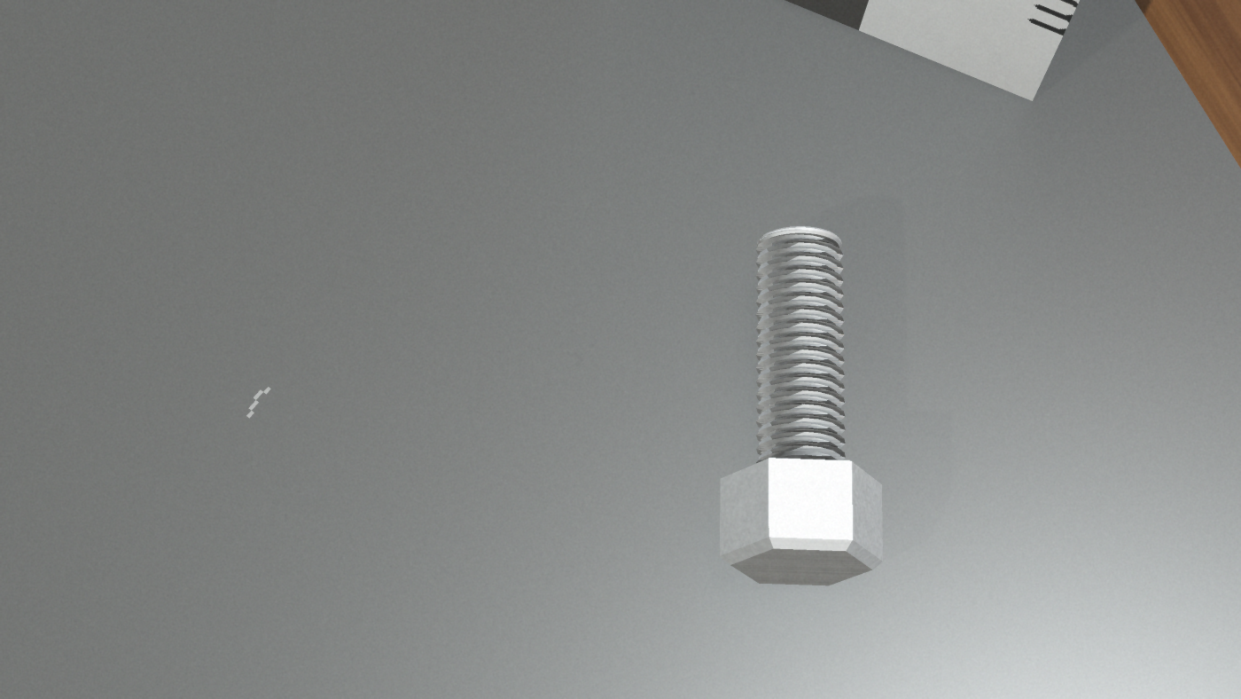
The z-distance from the camera to pixel 808,407 is 55.9 cm.
The segment joining pixel 871,406 and the bolt at 800,459 has a length of 3.5 cm.
Relative to the camera, pixel 160,166 sits at a depth of 58.7 cm.
The bolt at 800,459 sits 55.0 cm from the camera.
Pixel 805,285 has a depth from the camera of 56.7 cm.
Along the camera's viewing axis, pixel 646,176 is 59.3 cm out.
Looking through the camera, pixel 750,434 is about 57.7 cm away.
The estimated depth of pixel 1166,542 from the camera is 57.6 cm.
